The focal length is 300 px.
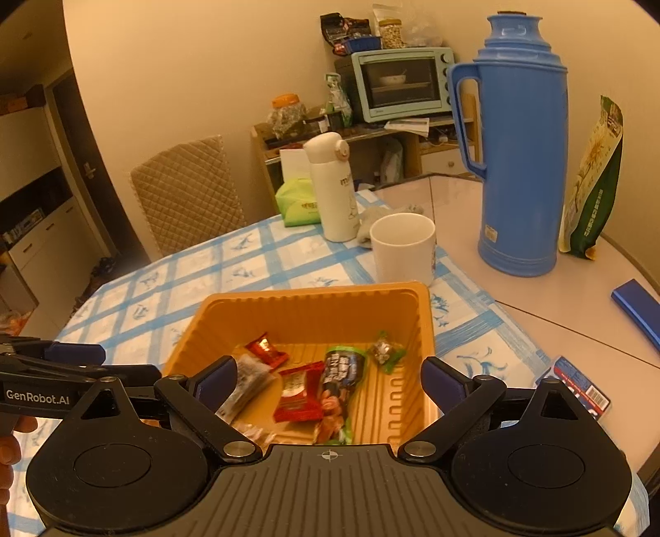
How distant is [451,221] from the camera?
53.8cm

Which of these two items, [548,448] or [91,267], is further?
[91,267]

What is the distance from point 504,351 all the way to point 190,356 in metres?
0.356

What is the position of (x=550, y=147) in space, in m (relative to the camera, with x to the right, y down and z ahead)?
(0.267, -0.167, 0.275)

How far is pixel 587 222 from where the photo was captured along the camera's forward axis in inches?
13.24

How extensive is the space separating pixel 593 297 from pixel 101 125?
178.1 cm

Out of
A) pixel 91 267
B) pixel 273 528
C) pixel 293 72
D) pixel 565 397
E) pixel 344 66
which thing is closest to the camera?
pixel 273 528

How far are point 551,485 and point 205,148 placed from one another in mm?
1324

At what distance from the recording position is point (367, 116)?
41.86 inches

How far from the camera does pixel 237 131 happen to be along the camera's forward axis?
1239mm

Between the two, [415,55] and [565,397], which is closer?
[565,397]

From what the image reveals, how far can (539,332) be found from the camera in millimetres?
303

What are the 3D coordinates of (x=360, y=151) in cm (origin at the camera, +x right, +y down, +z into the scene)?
(15.2, -66.0, 141.8)

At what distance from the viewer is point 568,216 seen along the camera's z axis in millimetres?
362

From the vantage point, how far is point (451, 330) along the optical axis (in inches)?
13.43

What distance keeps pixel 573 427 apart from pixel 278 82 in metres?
1.482

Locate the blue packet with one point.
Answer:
(577, 388)

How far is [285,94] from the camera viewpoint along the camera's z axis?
109.5cm
